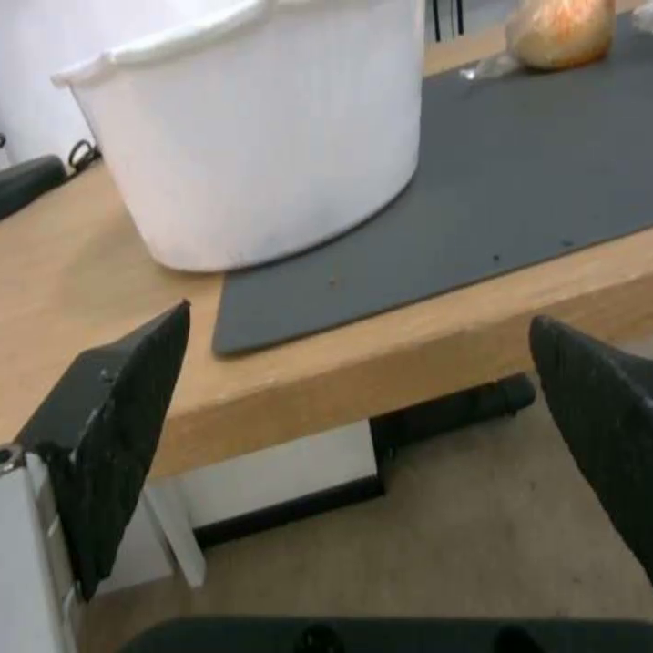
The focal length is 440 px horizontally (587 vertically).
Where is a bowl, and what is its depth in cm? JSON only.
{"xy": [260, 128], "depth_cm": 20.6}
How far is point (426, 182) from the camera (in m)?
0.277
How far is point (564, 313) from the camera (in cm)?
17.2
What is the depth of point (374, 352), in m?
0.180
